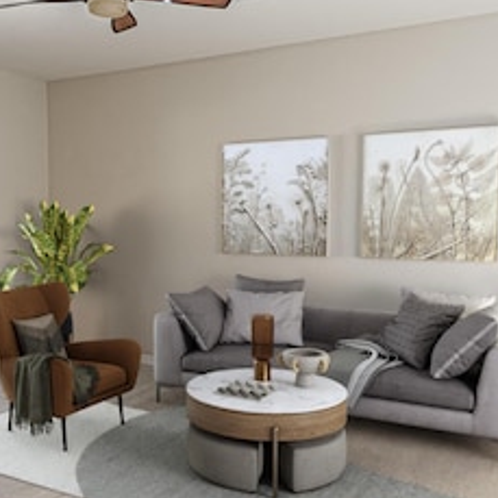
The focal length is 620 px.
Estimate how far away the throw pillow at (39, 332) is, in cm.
414.5
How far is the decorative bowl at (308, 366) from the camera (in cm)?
355.1
